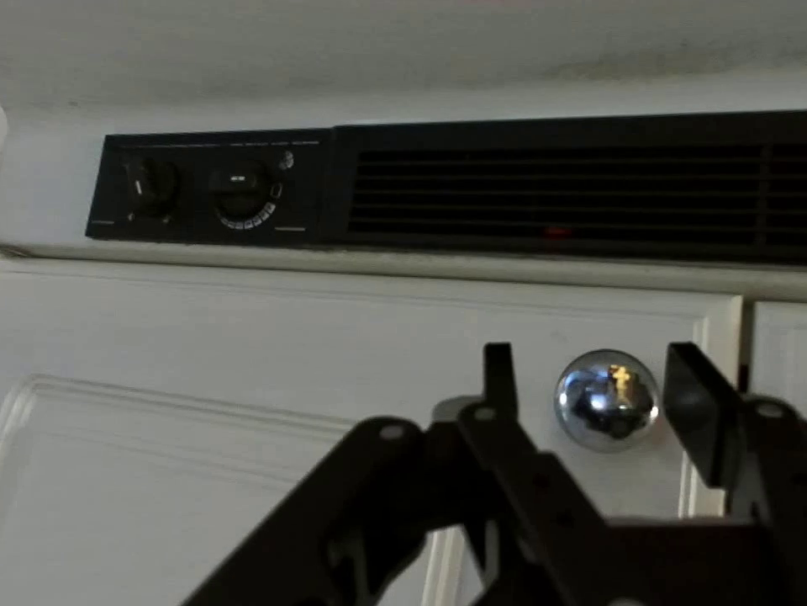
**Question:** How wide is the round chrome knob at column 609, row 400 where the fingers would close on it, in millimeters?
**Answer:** Close to 32 millimeters.

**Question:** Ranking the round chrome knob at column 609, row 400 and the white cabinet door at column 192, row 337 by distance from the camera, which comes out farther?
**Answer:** I think the white cabinet door.

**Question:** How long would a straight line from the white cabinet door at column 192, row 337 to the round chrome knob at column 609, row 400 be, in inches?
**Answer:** About 7.3 inches.

